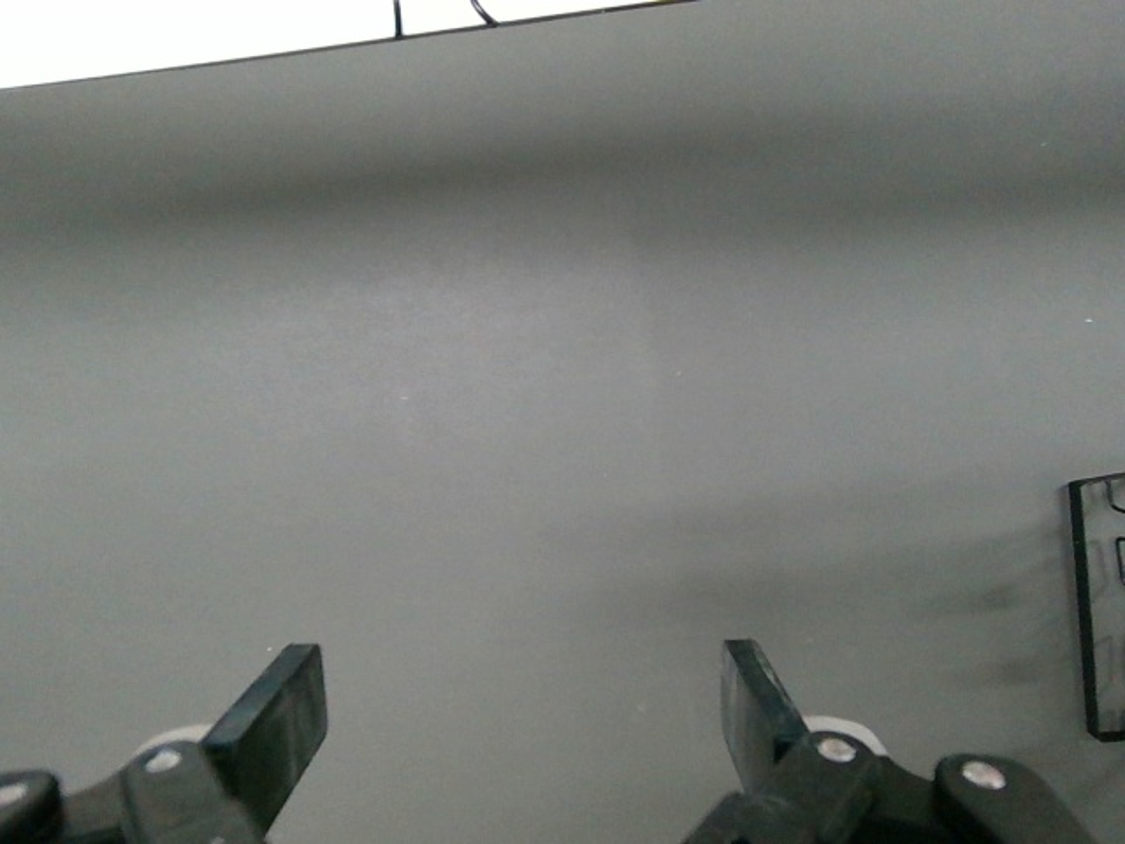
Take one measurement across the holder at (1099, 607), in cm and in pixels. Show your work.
Real span ≈ 22.4 cm
Edges: (1095, 477), (1095, 737)
Span in the image = 737 - 477 = 260 px
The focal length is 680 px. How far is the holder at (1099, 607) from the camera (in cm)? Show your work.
Distance = focal length · real span / span in the image = 680 · 22.4 / 260 = 58.6 cm
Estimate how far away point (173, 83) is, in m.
0.57
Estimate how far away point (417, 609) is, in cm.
59.0
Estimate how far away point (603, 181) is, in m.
0.56
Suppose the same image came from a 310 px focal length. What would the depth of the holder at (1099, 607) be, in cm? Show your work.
Distance = focal length · real span / span in the image = 310 · 22.4 / 260 = 26.7 cm
